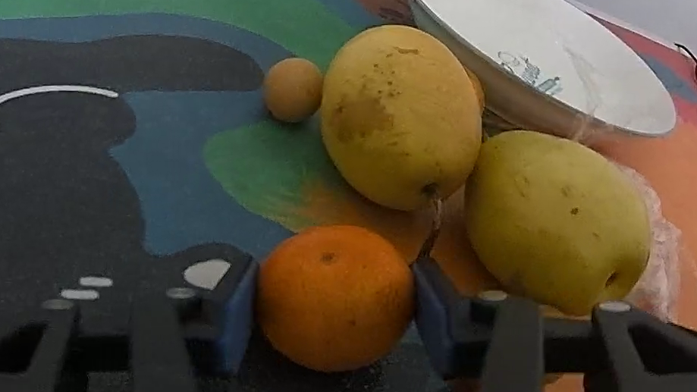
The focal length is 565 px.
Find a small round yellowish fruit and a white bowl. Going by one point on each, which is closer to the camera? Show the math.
Small round yellowish fruit: at (293, 90), depth ≈ 23.1 cm
White bowl: at (542, 44), depth ≈ 39.5 cm
Comparison: 23.1 < 39.5
Closer to the camera: small round yellowish fruit
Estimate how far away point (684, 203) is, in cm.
31.5
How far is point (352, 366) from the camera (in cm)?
13.5
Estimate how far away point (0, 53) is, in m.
0.210
